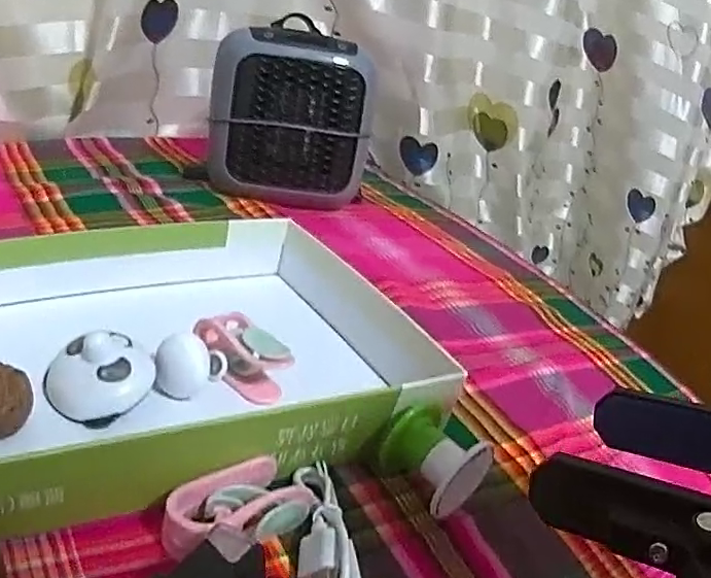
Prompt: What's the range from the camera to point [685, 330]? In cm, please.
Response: 97.9 cm.

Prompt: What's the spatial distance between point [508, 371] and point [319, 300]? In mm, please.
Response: 109 mm.

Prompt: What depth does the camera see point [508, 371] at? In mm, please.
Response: 338 mm.

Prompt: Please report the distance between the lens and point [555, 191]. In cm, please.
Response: 95.1 cm.

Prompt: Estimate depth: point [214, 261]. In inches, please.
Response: 13.1 in.

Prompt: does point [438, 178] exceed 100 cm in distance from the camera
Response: Nope.

